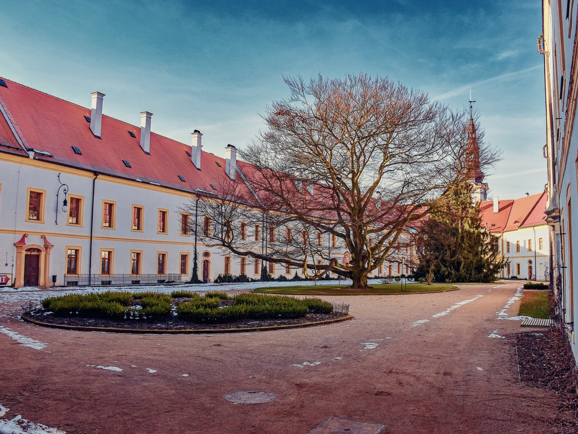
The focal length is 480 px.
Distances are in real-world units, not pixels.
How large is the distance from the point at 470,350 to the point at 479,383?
2838 millimetres

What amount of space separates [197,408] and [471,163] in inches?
971

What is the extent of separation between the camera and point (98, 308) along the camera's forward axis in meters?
13.2

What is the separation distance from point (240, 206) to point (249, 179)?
8.61 metres

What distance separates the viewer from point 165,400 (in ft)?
19.0

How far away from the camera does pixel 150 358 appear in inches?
329

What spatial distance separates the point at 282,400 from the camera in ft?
19.3

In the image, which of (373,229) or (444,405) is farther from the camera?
(373,229)

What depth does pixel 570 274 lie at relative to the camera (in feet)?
29.1

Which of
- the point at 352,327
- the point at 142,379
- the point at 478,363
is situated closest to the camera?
the point at 142,379

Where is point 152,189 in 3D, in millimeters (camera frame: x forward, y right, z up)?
(40442, -11422, 2311)

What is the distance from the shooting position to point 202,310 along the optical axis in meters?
12.5

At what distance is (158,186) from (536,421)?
126ft

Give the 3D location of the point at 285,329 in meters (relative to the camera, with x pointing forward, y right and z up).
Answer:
(12.40, -0.09, -2.88)

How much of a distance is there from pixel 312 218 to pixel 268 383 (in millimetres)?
23727

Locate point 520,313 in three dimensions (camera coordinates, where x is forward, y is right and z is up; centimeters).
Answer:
(1595, 767, -320)

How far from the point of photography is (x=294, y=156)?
1075 inches

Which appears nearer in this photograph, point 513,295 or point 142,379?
point 142,379

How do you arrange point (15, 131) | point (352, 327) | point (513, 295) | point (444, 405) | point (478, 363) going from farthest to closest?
point (15, 131) > point (513, 295) > point (352, 327) > point (478, 363) > point (444, 405)

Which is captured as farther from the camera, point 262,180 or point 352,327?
point 262,180

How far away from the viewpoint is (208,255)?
4656 cm

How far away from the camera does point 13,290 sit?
26329 millimetres

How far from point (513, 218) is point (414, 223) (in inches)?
1966
